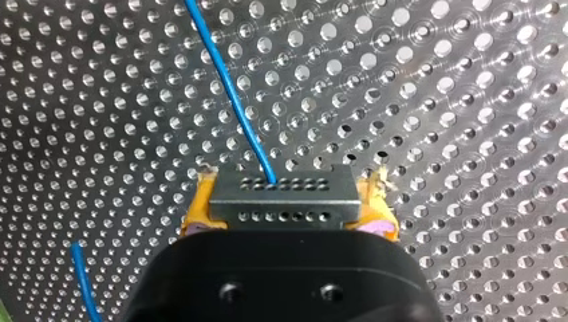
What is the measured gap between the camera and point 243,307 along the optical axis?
0.234ft

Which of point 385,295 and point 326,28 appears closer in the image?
point 385,295

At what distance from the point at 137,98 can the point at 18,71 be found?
0.341ft

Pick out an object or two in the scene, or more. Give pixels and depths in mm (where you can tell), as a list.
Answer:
- grey connector (283, 200): 117 mm
- perforated table (469, 101): 224 mm
- blue cable (228, 86)

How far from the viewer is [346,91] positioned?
240 millimetres

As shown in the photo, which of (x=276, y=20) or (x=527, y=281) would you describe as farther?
(x=527, y=281)

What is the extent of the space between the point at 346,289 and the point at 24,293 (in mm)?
486

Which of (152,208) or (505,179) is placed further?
(152,208)

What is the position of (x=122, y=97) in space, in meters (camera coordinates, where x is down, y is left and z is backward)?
(-0.049, 0.115, -0.288)

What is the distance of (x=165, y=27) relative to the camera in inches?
10.07

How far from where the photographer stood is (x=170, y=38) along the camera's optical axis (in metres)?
0.258

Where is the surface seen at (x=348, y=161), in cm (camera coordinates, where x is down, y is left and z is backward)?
(-0.3, -4.3, -25.9)

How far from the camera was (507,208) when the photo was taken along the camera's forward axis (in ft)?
0.796

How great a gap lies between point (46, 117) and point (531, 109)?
33.7cm

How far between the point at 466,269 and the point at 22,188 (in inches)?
14.87

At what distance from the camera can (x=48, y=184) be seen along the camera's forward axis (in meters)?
0.352

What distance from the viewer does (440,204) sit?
254 millimetres

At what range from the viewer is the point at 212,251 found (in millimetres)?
84
